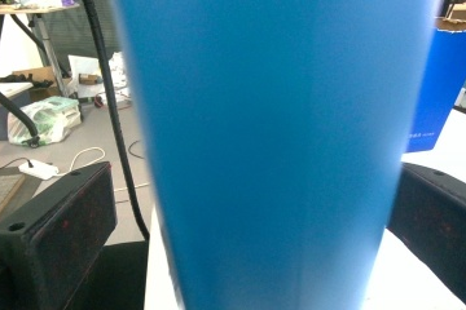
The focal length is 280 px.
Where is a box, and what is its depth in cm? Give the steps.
Location: (458, 35)
Opposite edges: (434, 145), (464, 20)
Size in pixels = √((464 − 434)² + (145 − 20)²) = 129 px
Physical size ≈ 15.8 cm
Depth = focal length × physical size / size in pixels = 280 × 15.8 / 129 = 34.3 cm
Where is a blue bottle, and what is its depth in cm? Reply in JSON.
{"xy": [276, 82], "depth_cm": 4.6}
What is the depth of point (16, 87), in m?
2.28
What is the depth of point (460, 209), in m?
0.06
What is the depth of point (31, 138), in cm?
206.4
